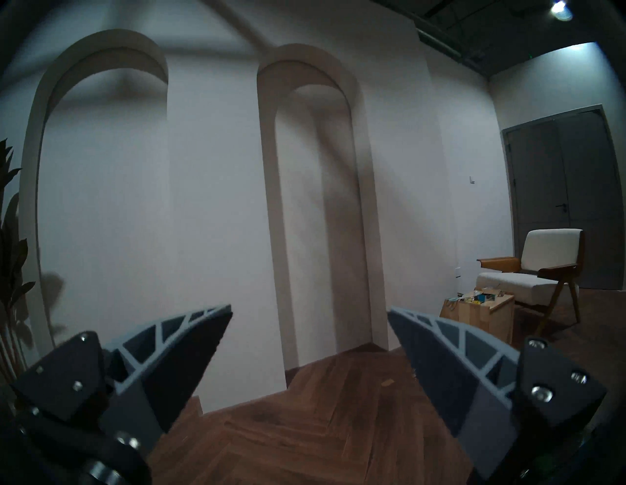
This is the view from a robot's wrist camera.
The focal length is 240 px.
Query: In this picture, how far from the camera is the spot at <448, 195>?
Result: Somewhere near 2038 millimetres.
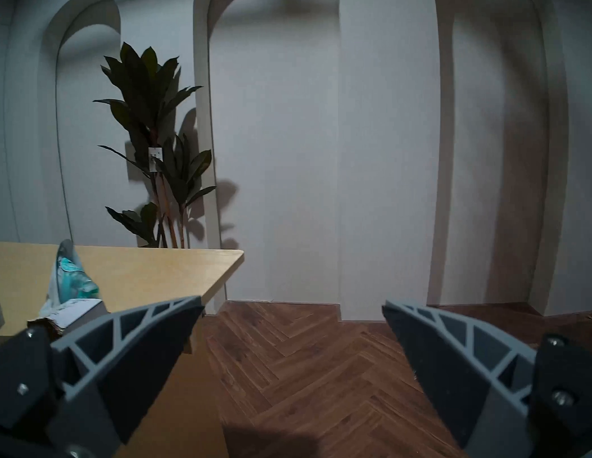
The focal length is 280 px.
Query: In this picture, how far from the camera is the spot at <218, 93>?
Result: Somewhere near 1606 millimetres.
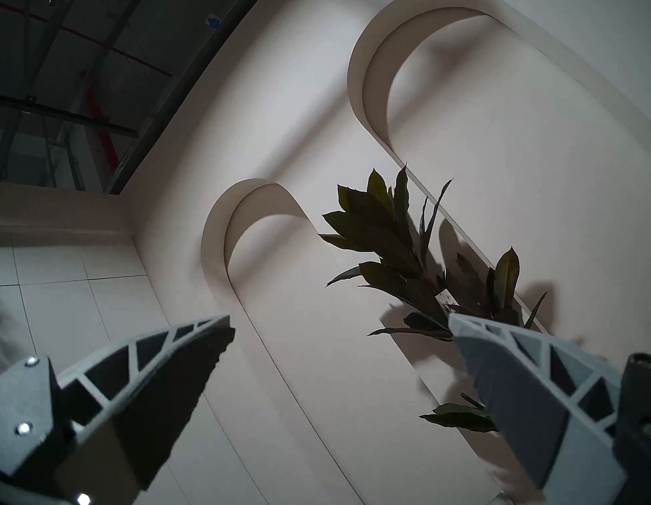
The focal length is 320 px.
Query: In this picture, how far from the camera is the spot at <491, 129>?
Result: Somewhere near 1305 millimetres.
